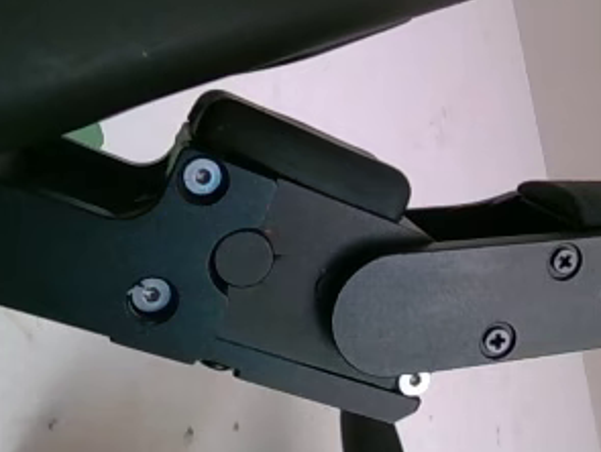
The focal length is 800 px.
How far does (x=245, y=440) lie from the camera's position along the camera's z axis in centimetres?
28.7

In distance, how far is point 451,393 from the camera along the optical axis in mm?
421

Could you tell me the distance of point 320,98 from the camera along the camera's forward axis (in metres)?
0.36

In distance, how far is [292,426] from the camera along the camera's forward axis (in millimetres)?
309

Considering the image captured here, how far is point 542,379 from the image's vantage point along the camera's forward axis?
55.2 cm

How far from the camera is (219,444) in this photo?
0.905ft

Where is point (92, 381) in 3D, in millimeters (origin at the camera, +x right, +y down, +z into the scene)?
(-56, 42, 235)

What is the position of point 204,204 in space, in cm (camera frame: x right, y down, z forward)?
(-0.9, -0.2, 8.0)

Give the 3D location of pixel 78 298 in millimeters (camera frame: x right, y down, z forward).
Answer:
(-21, 7, 81)

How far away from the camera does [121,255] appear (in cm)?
8.0

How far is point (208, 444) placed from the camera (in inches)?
10.68

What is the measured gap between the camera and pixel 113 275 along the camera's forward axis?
0.08 meters
